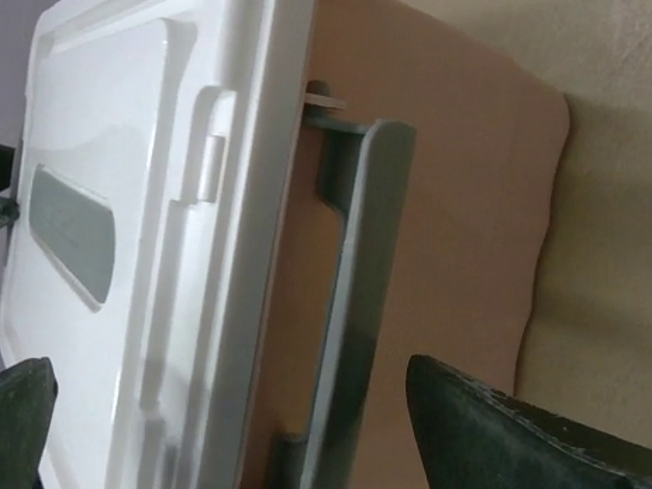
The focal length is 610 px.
10 in — is the grey latch near [359, 293] closer than that to the camera?
a: No b: Yes
=> b: Yes
Tell me how far it is between the grey latch near [359, 293] and the spot at pixel [138, 185].
a: 6.3 in b: 13.8 in c: 2.9 in d: 30.2 in
=> c: 2.9 in
Given the spot at pixel [511, 123] and the spot at pixel [147, 329], return the one closer to the camera.
a: the spot at pixel [511, 123] b: the spot at pixel [147, 329]
=> b: the spot at pixel [147, 329]
Estimate the camera's range to the spot at pixel [138, 185].
a: 6.5 in b: 3.4 in c: 12.5 in d: 23.8 in
=> a: 6.5 in
Find the real distance, not the image one, between the spot at pixel [13, 254] and the spot at pixel [449, 326].
a: 28.8 in b: 17.1 in c: 10.1 in
=> c: 10.1 in
Work out whether the spot at pixel [142, 210] or the spot at pixel [13, 254] is the more distant one.
a: the spot at pixel [142, 210] b: the spot at pixel [13, 254]
=> b: the spot at pixel [13, 254]
What's the z-distance of the spot at pixel [523, 40] from the camera?
a: 20.4 in b: 5.0 in c: 10.1 in
=> c: 10.1 in
Quick one: depth of the spot at pixel [449, 326]?
a: 8.2 in b: 4.5 in c: 15.1 in d: 27.7 in
=> a: 8.2 in
